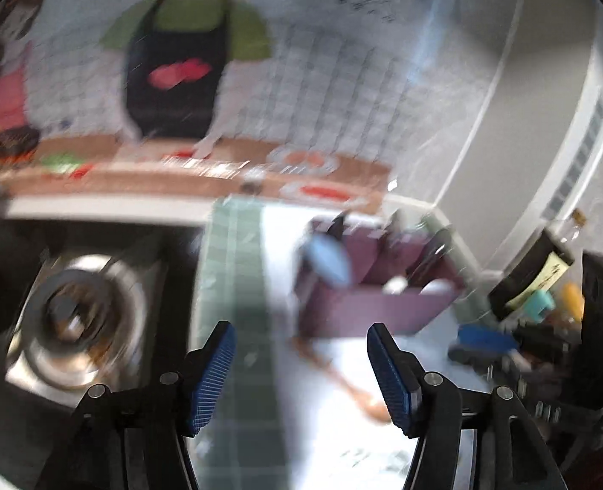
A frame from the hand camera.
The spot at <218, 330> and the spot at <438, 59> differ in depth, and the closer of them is the spot at <218, 330>.
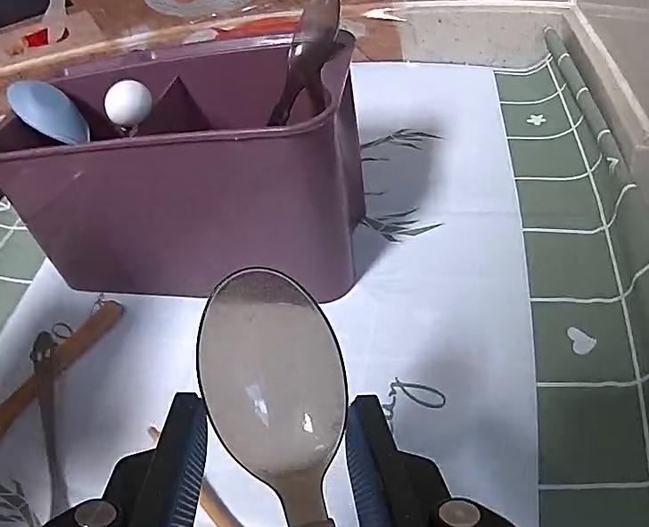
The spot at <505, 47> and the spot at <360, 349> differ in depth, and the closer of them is the spot at <360, 349>.
